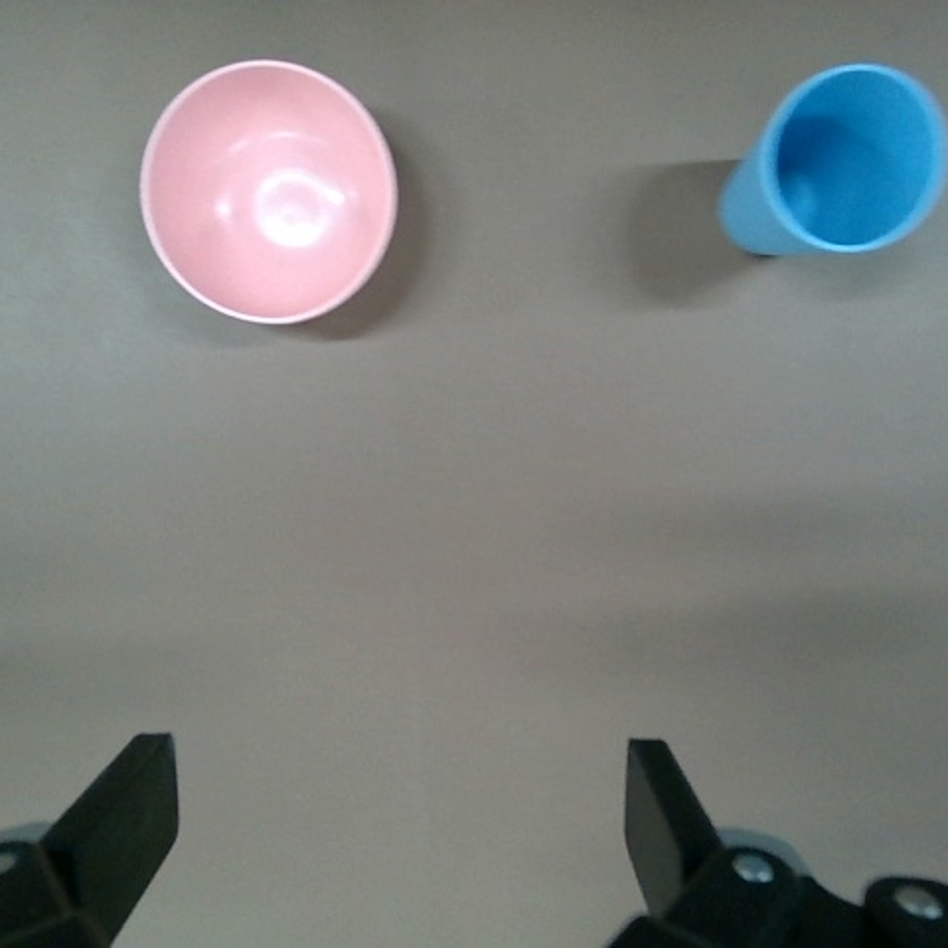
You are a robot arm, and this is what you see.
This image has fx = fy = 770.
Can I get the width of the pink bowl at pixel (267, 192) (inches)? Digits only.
5
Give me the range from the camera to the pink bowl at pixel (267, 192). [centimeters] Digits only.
45
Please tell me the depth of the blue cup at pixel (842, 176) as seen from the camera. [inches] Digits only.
16
